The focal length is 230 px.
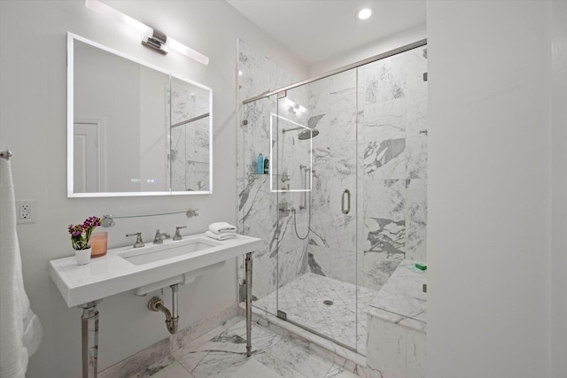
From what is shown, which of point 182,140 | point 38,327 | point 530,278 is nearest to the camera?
point 530,278

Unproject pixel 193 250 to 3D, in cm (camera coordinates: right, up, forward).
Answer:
(-66, -45, 170)

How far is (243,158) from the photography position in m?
2.25

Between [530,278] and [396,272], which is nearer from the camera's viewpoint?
[530,278]

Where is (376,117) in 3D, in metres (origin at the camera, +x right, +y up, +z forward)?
(0.94, 0.72, 2.34)

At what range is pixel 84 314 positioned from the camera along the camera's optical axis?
3.34 feet

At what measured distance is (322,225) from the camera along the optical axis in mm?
2227

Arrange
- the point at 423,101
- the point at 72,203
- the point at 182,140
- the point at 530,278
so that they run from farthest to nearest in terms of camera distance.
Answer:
the point at 423,101, the point at 182,140, the point at 72,203, the point at 530,278

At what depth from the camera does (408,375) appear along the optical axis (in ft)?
4.08

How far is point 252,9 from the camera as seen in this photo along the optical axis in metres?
2.18

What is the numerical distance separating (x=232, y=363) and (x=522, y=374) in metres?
1.53

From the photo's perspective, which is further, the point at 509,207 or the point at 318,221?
the point at 318,221

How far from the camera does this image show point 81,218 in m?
1.31

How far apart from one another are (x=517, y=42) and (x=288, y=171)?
1645 millimetres

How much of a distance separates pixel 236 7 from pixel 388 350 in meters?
2.91

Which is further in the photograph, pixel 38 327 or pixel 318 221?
pixel 318 221

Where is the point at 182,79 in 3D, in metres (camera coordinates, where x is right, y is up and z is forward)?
(-0.78, 0.84, 1.78)

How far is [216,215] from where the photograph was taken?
204cm

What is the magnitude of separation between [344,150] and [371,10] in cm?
136

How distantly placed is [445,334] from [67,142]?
202cm

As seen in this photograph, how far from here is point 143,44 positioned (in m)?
1.57

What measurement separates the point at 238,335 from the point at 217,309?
290mm

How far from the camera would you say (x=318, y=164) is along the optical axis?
2.12 m
